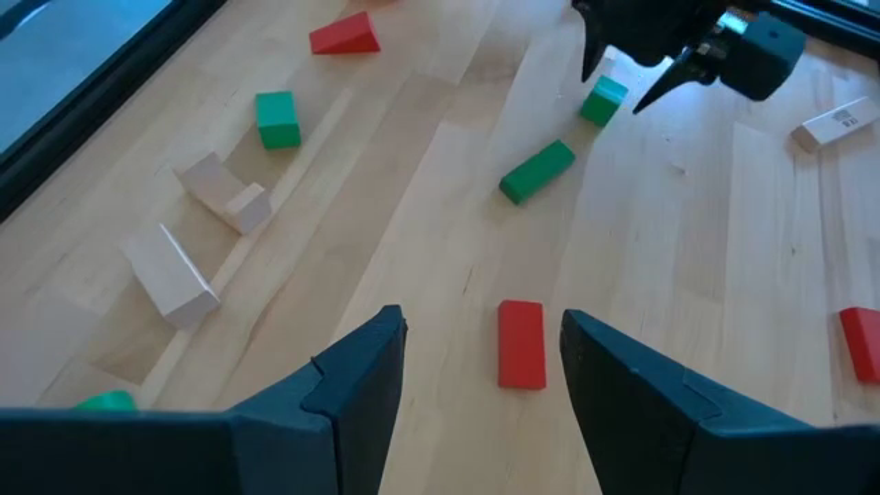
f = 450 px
Prompt: What would a ruler say the red block located at (520, 315) is, lengthwise? I need it in centimeters. Number only.
Response: 6.2

Prompt: The red block located at (520, 315) width? I need it in centimeters. Number only.
Response: 3.2

Prompt: Which is the more distant of the small green cube located at (602, 102) and the red block located at (520, 315)?
Response: small green cube

Prompt: Tell me the distance from the camera to the long green block located at (552, 162). I need it in centimeters. Number only.
Response: 39.7

Prompt: Work out how far the long green block located at (552, 162) is from the red block located at (520, 315). I need it in centimeters. Number only.
Response: 15.0

